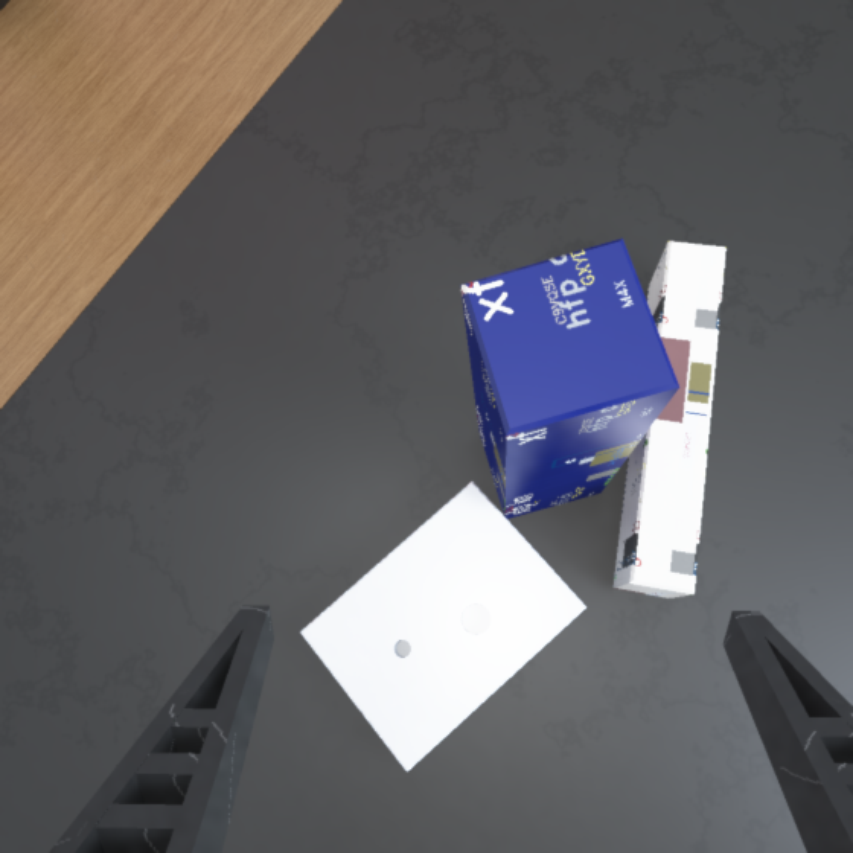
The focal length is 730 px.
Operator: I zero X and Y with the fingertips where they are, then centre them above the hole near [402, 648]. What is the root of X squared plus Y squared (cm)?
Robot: 2.6
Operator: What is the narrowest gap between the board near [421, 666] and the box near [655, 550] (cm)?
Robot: 1.0
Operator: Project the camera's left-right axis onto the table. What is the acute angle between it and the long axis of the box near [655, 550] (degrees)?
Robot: 80
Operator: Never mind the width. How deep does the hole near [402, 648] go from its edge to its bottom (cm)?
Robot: 0.6
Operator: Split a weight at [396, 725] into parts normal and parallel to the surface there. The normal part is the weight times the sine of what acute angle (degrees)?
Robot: 90
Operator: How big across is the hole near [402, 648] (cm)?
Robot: 0.5
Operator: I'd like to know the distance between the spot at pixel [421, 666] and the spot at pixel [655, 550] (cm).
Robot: 6.5
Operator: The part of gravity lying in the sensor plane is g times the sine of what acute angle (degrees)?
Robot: 16
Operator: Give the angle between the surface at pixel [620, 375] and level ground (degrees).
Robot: 0
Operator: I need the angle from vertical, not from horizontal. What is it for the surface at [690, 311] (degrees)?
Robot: 90
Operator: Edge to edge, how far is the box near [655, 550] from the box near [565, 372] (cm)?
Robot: 0.6
